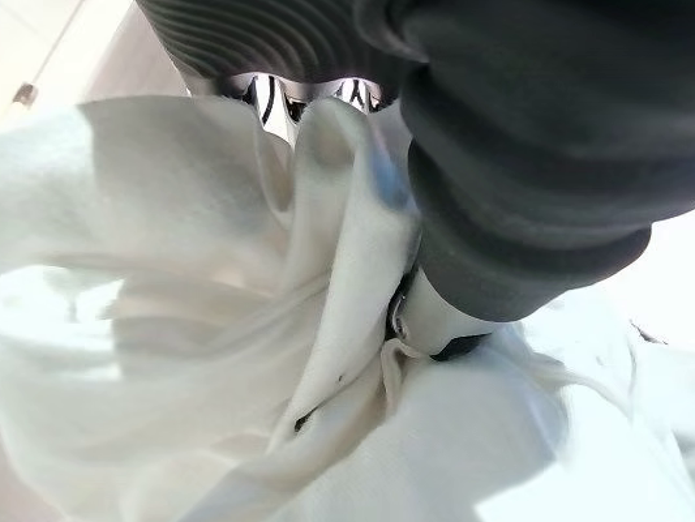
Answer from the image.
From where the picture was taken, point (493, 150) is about 5.8 centimetres away.
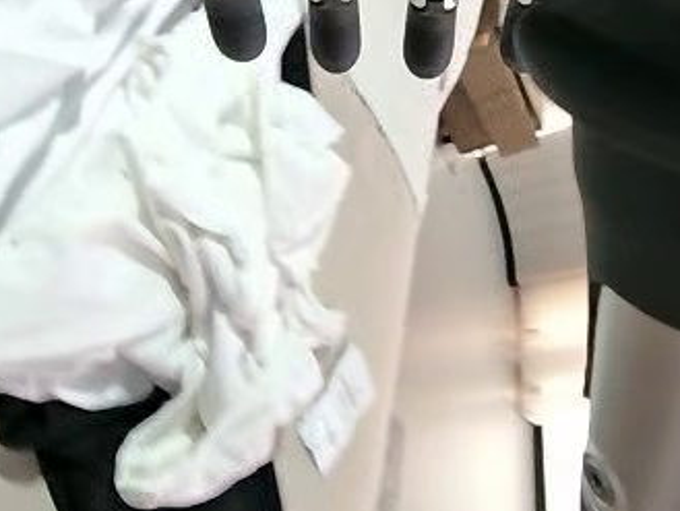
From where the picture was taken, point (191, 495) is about 35.1 centimetres away.
